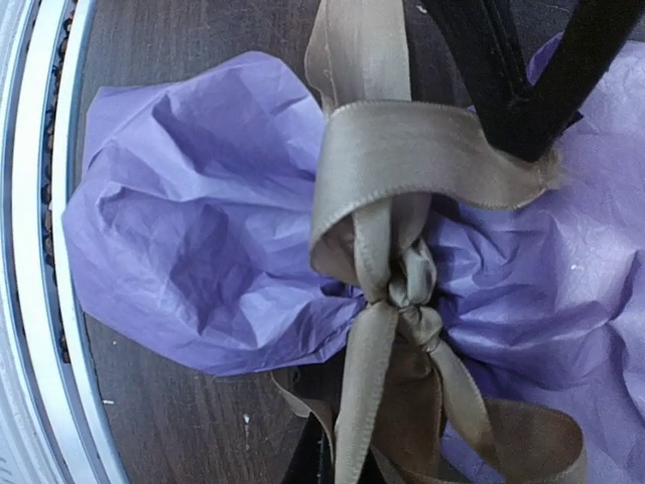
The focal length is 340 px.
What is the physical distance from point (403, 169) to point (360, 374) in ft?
0.130

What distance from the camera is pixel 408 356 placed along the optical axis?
0.076 meters

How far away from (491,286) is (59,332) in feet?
0.581

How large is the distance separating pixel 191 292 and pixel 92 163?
39 mm

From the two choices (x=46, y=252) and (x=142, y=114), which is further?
(x=46, y=252)

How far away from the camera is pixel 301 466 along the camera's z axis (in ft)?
0.204

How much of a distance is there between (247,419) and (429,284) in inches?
4.13

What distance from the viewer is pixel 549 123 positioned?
0.197 feet

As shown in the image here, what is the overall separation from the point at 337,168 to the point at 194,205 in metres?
0.032

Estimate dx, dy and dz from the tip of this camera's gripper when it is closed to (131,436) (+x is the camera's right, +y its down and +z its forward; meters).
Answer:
(-0.096, 0.040, 0.035)

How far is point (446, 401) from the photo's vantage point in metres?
0.074

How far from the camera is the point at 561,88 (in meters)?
0.051

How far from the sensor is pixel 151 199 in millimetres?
66

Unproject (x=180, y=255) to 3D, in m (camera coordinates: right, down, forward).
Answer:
(-0.031, 0.003, 0.069)

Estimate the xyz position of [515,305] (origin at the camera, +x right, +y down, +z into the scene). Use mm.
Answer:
(48, 17, 77)

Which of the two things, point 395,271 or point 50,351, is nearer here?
point 395,271

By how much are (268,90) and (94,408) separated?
0.162 m

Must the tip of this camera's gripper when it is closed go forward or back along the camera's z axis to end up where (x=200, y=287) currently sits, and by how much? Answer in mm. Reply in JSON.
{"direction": "back", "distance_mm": 20}

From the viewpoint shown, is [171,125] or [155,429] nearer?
[171,125]

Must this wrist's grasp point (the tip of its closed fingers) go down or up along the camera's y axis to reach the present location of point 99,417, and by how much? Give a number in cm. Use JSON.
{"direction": "down", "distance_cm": 3.2}

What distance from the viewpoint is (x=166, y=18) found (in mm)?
117

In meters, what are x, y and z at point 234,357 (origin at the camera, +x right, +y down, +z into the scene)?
(-0.022, 0.028, 0.076)

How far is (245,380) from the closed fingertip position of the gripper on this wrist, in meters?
0.050

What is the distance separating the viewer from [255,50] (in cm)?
12.0

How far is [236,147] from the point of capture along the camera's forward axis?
2.88 inches
